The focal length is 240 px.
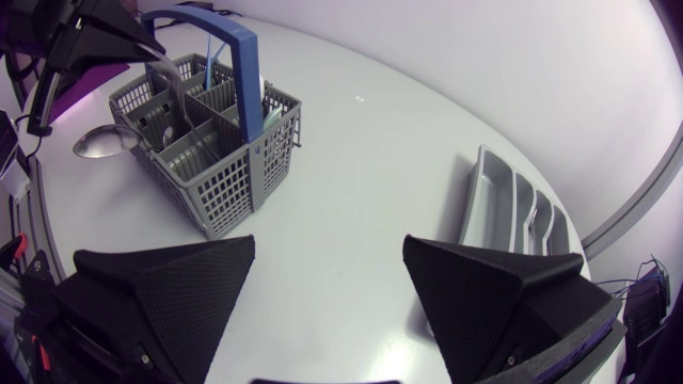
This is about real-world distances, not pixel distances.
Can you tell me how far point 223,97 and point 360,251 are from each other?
27.5 centimetres

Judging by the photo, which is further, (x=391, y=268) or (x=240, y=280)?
(x=391, y=268)

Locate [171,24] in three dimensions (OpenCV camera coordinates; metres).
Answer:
(-0.672, -0.653, 0.691)

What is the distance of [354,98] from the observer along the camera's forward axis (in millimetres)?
500

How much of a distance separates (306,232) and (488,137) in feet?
1.827

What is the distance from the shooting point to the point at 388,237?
30.1 cm

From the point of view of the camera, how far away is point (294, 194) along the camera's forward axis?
0.314 m

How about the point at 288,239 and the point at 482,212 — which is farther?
the point at 482,212

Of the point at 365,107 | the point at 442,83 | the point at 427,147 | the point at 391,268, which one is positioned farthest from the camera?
the point at 442,83

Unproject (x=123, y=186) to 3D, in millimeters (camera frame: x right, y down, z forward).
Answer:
(-302, 9, 255)

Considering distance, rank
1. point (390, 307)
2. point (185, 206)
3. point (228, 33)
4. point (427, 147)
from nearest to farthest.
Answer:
1. point (228, 33)
2. point (185, 206)
3. point (390, 307)
4. point (427, 147)

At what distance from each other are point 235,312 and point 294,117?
214 mm

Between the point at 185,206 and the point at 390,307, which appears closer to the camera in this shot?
the point at 185,206

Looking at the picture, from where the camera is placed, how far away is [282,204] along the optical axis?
301mm

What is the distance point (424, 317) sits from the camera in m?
0.239

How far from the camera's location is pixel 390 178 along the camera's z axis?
370 mm

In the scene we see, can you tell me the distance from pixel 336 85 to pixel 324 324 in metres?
0.473

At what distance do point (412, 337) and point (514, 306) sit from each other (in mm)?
243

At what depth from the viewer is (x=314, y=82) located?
51.2cm

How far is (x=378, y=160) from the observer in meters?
0.389

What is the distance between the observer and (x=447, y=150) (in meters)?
0.456

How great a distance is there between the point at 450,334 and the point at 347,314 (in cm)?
19.5

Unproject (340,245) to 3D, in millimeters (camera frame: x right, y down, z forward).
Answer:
(11, 79, 282)
